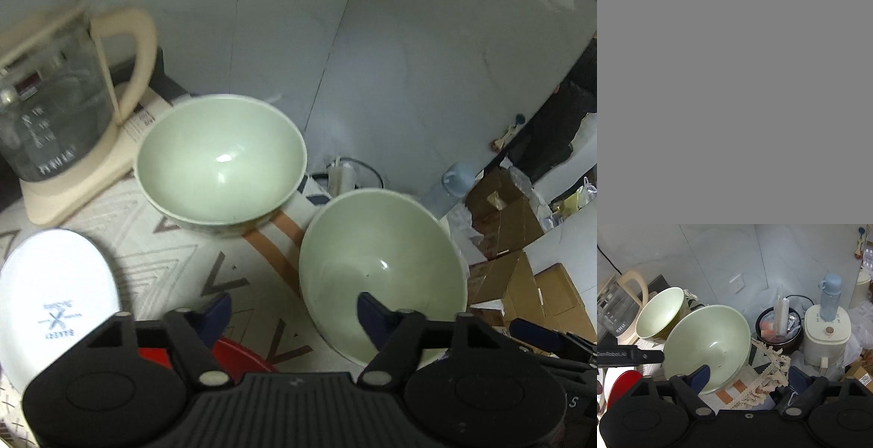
Estimate the true distance between the red bowl at (625,380) and the white appliance at (827,330). In centimetres, please. Number only.

62.3

What is the Euclidean distance between the blue bottle at (830,298) and the point at (652,342) (centimetres)? Number only.

53.1

Give the depth of the blue bottle at (830,298) relative to the camera. In centimetres, please. Number only.

42.6

Camera distance of the red bowl at (625,380) (centimetres)? Number only.

24.2

Give me the direct distance from the point at (763,320) to the point at (624,387). In centimetres, please. Number only.

66.9

